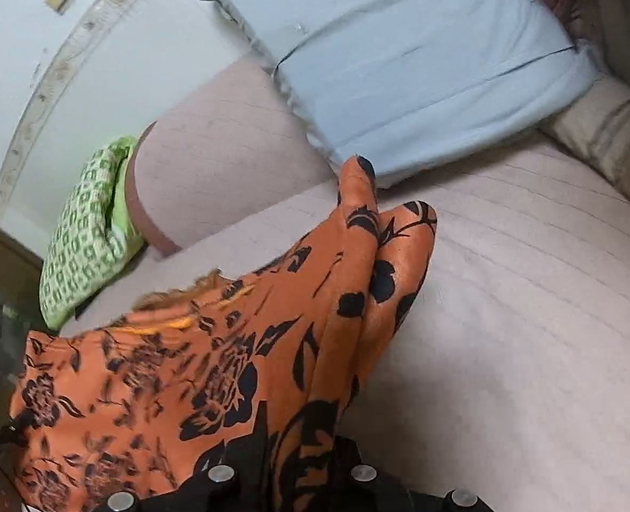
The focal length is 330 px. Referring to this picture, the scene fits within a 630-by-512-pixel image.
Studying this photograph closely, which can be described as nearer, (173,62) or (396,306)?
(396,306)

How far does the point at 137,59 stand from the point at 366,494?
3.027 ft

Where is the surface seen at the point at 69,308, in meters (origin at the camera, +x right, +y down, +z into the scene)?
(-0.699, 0.120, 0.744)

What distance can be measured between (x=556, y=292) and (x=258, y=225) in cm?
42.4

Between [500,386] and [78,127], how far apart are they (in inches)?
44.26

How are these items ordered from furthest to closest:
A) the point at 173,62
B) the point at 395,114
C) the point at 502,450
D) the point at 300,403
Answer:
the point at 173,62, the point at 395,114, the point at 502,450, the point at 300,403

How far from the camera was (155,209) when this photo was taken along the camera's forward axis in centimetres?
61.4

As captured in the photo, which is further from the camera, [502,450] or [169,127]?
[169,127]

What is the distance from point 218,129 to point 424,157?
0.348 m

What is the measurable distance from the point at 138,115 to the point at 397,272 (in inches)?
36.24

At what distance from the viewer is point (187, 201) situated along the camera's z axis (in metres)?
0.589

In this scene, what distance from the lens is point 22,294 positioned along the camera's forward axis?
100.1 cm

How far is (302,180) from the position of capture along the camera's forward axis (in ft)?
1.708

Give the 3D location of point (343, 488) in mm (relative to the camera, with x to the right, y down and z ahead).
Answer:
(9, 58, 68)

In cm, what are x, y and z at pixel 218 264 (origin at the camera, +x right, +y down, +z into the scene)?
(-15.2, 1.1, 50.7)

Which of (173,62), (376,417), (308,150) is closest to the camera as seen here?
(376,417)

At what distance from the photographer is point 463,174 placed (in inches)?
14.14

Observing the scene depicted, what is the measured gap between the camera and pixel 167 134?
55.2cm

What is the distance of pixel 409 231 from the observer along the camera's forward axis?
10.7cm

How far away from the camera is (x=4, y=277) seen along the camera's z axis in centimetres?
92.7

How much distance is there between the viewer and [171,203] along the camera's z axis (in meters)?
0.598

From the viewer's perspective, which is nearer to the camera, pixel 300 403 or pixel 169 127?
pixel 300 403

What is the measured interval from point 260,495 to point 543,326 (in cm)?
24.6
